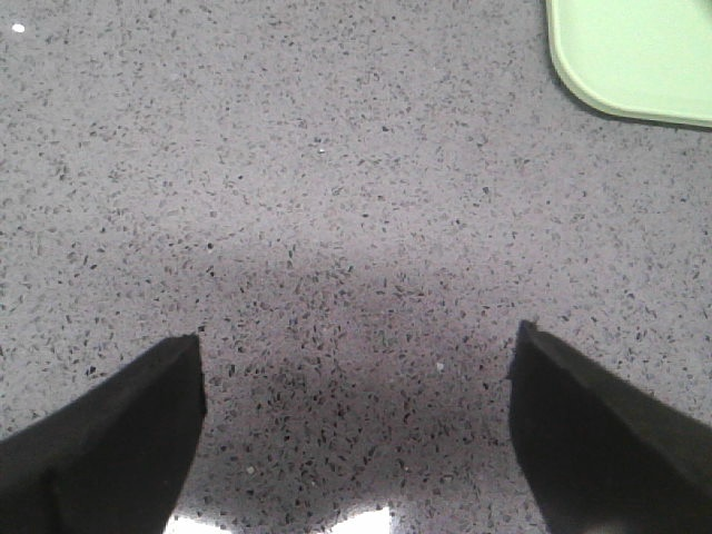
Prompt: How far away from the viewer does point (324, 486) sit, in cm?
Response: Roughly 19.7 cm.

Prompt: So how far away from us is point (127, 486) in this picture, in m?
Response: Roughly 0.079 m.

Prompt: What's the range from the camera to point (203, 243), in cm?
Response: Roughly 21.8 cm.

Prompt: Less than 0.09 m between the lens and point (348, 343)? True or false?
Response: False.

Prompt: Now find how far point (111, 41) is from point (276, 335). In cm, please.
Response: Roughly 14.9 cm.

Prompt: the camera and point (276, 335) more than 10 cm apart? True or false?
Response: True.

